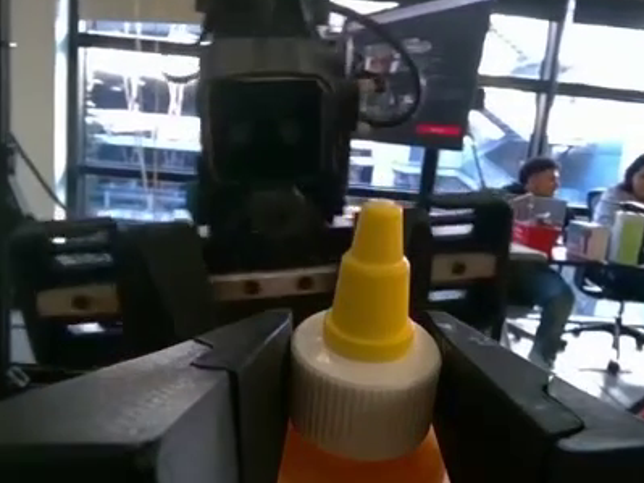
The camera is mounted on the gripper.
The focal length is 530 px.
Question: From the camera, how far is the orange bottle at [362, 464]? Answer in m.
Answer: 0.086 m

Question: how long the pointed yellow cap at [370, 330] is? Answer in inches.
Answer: 1.0 in

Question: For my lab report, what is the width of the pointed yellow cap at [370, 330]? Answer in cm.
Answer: 1.2 cm

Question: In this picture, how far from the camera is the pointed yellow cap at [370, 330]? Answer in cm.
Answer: 8.4 cm

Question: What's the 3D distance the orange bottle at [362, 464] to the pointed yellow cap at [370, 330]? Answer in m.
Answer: 0.022 m

